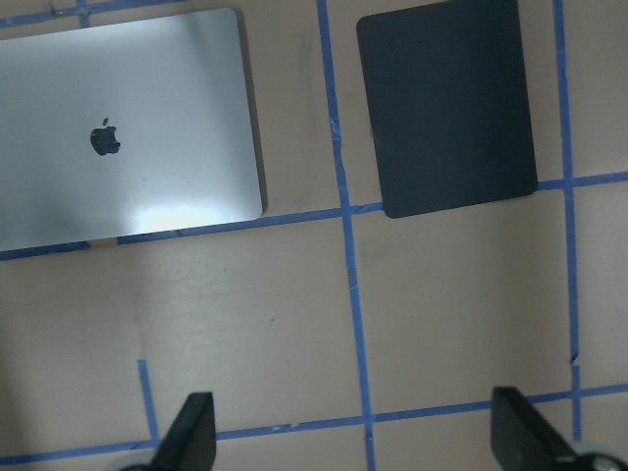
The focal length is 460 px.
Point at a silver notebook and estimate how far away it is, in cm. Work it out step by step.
Pixel: (127, 127)
Opposite edges: (105, 25), (132, 235)
Apparent size = sqrt((132 - 105)^2 + (235 - 25)^2) = 212 px
Physical size: about 21.1 cm
Depth = focal length * physical size / apparent size = 460 * 21.1 / 212 = 45.8 cm
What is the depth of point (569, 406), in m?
0.510
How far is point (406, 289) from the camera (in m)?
0.492
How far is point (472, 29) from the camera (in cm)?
45.4
